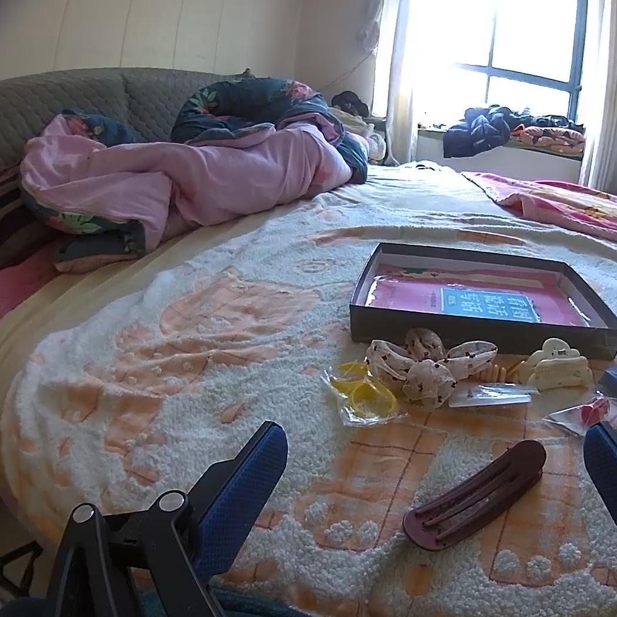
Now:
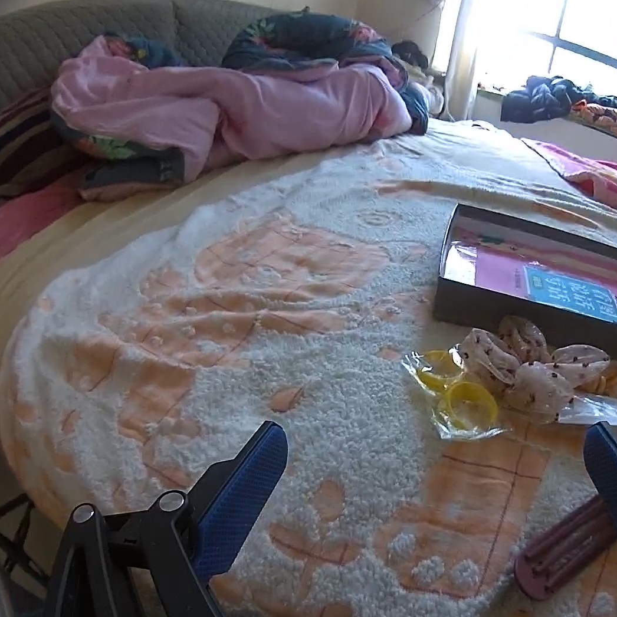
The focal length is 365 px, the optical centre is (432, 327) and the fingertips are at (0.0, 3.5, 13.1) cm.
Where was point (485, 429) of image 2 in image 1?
[383, 417]
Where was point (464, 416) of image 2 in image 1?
[366, 408]
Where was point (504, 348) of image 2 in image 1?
[402, 353]
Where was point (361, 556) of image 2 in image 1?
[283, 520]
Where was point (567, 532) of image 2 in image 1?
[459, 495]
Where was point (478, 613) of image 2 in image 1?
[376, 562]
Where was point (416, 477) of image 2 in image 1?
[327, 459]
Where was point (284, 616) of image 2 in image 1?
[228, 575]
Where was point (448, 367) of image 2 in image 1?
[355, 374]
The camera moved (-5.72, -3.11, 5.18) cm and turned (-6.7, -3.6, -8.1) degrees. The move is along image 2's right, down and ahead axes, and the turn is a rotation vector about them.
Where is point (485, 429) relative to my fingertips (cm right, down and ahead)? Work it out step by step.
In image 1: (383, 417)
Lens distortion: small
Without the rotation = (383, 417) rotated by (6.7, 3.6, 8.1) degrees = (398, 367)
Shift in x = 398 - 485 = -87 px
Pixels from centre = 398 - 432 = -34 px
Depth = (focal length * move right - pixels from centre * move ahead) / shift = (365 * (-5.72) - (-34) * 5.18) / (-87) = (-2087.8 - (-176.12)) / (-87) = -1911.68 / (-87) = 22.0 cm
Right of the camera ~ 3.3 cm
Down from the camera ~ 6.4 cm
Offset = (right, down, depth) - fingertips = (3.3, 6.4, 22.0) - (0.0, 3.5, 13.1) = (3.3, 2.9, 8.9) cm
If I closed now, would that point be between the fingertips? no
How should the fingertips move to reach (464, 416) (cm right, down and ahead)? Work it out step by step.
In image 1: (366, 408)
Lens distortion: small
Without the rotation = (366, 408) rotated by (6.7, 3.6, 8.1) degrees = (383, 356)
Shift in x = 383 - 464 = -81 px
Pixels from centre = 383 - 432 = -49 px
Depth = (focal length * move right - pixels from centre * move ahead) / shift = (365 * (-5.72) - (-49) * 5.18) / (-81) = (-2087.8 - (-253.82)) / (-81) = -1833.98 / (-81) = 22.6 cm
Right of the camera ~ 2.1 cm
Down from the camera ~ 5.7 cm
Offset = (right, down, depth) - fingertips = (2.1, 5.7, 22.6) - (0.0, 3.5, 13.1) = (2.1, 2.2, 9.5) cm
If I closed now, would that point be between the fingertips? no
